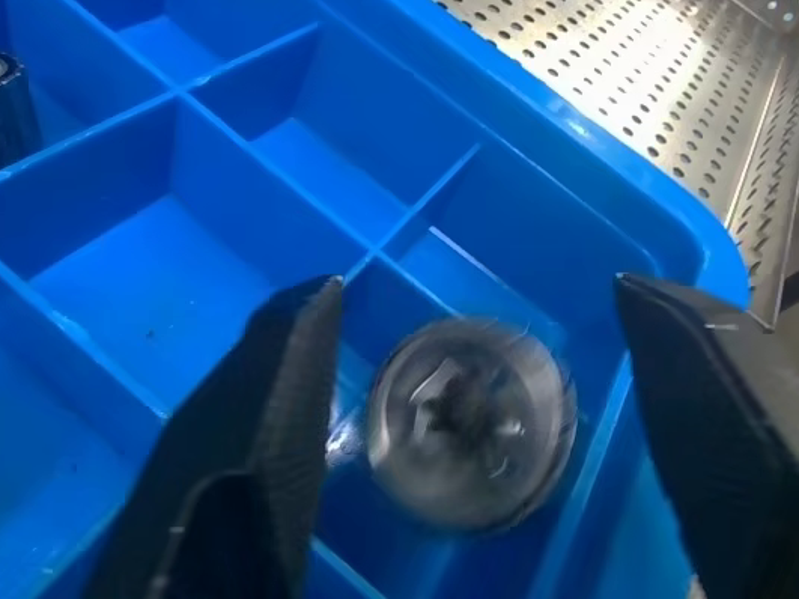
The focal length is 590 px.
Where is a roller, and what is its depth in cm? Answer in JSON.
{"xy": [462, 419], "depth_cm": 10.5}
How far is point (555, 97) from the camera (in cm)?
15.4
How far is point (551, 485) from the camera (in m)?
0.101
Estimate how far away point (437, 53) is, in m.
0.154
